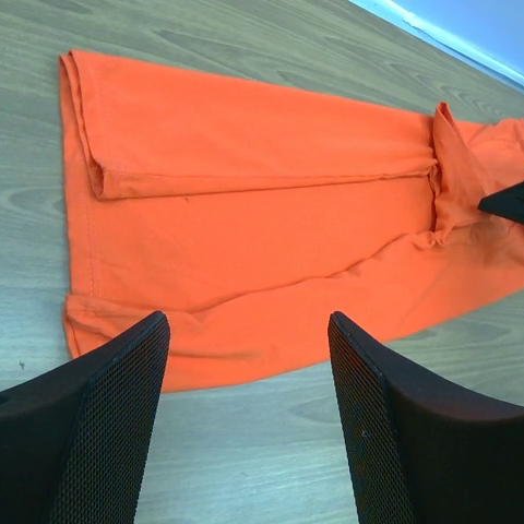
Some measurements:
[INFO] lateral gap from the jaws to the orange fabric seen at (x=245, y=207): 1.0 cm left.
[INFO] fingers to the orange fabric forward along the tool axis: 18.6 cm.
